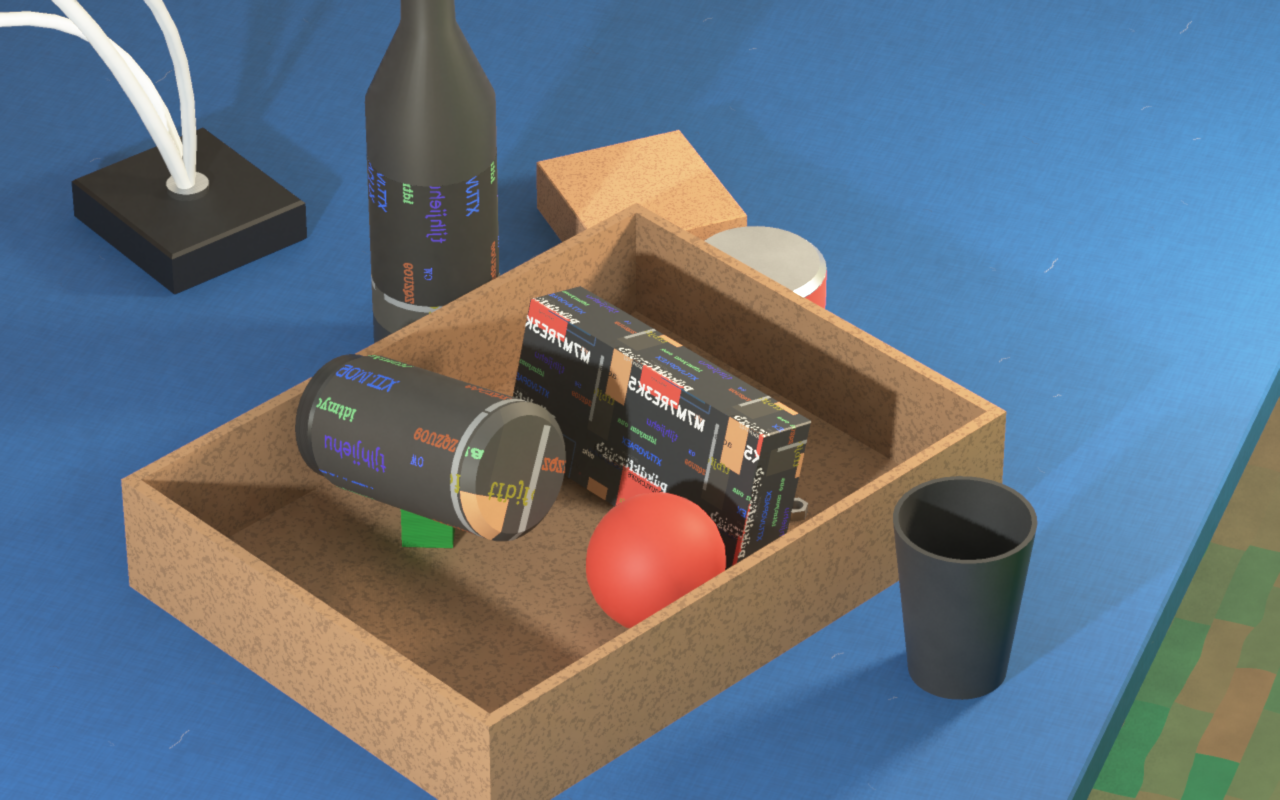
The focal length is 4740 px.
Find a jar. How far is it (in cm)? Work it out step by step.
Pixel: (431, 445)
Edges: (408, 510), (452, 378)
Span in the image = √((452 - 408)² + (510 - 378)²) = 139 px
True span ≈ 7.7 cm
Distance = focal length × true span / span in the image = 4740 × 7.7 / 139 = 262.6 cm
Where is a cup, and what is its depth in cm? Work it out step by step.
Pixel: (961, 581)
Edges: (929, 692), (974, 477)
Span in the image = √((974 - 929)² + (692 - 477)²) = 220 px
True span ≈ 12.1 cm
Distance = focal length × true span / span in the image = 4740 × 12.1 / 220 = 260.7 cm
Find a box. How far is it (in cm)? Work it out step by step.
Pixel: (660, 419)
Edges: (608, 501), (694, 353)
Span in the image = √((694 - 608)² + (501 - 353)²) = 171 px
True span ≈ 10.0 cm
Distance = focal length × true span / span in the image = 4740 × 10.0 / 171 = 277.2 cm
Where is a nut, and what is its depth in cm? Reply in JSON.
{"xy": [799, 510], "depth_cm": 271.6}
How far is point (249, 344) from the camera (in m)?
2.867
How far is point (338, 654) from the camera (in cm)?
253.7
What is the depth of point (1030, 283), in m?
2.921
